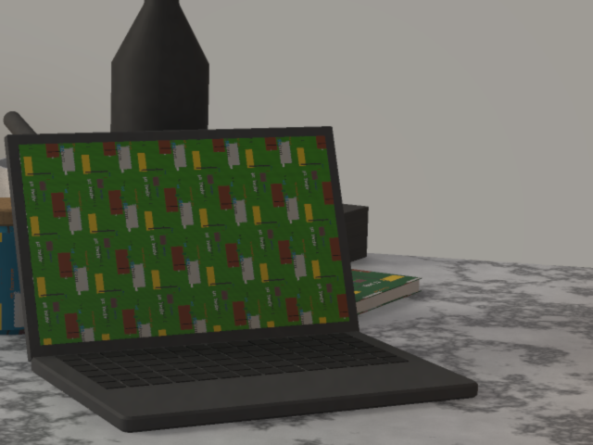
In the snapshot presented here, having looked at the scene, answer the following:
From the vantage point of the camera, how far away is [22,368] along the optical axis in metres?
1.560

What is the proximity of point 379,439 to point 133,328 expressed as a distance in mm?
293

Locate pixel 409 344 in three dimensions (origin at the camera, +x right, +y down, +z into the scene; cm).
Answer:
(9.8, 10.7, 169.0)

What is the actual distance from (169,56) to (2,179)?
0.406 m

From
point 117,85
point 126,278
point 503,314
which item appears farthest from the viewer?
point 503,314

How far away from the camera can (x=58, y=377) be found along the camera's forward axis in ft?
4.891

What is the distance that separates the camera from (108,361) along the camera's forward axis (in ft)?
5.047

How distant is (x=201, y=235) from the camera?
163.3cm

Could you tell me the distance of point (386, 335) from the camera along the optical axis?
5.658ft

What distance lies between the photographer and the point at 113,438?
1.362 meters

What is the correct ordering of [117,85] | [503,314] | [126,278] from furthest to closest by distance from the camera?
[503,314] > [117,85] > [126,278]

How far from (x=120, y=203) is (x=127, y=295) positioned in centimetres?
7.7

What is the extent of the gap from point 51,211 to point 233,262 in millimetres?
166

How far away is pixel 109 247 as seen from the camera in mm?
1594

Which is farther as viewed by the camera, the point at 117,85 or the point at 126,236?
the point at 117,85

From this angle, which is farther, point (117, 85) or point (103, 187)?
point (117, 85)

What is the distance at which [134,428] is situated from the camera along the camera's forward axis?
1.378 m

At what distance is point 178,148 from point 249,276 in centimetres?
12.4

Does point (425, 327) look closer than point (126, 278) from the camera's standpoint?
No

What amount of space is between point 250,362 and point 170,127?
259mm

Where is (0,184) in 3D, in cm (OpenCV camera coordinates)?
(-31.3, -4.0, 204.1)

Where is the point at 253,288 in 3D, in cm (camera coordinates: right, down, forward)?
(-3.7, 5.6, 164.5)

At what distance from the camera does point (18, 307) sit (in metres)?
1.671
